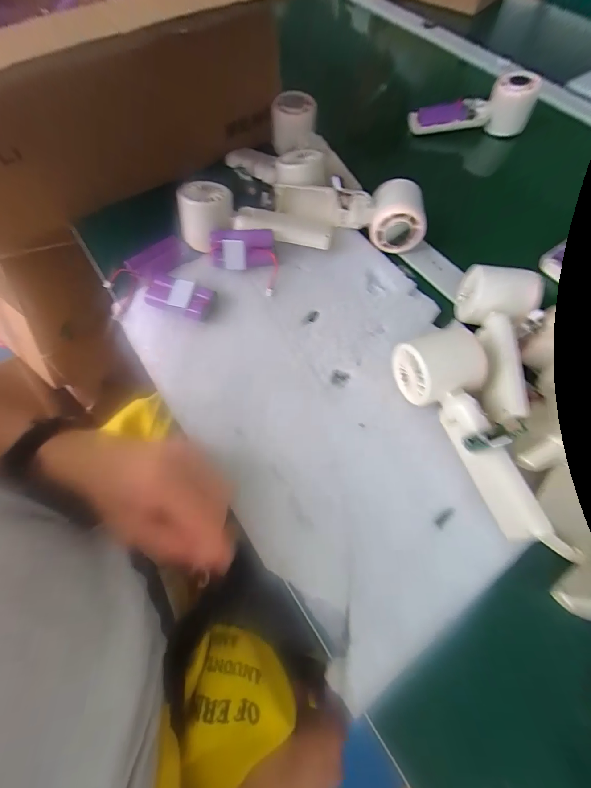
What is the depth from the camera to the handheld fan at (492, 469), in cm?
25.8
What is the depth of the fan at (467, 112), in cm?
50.2
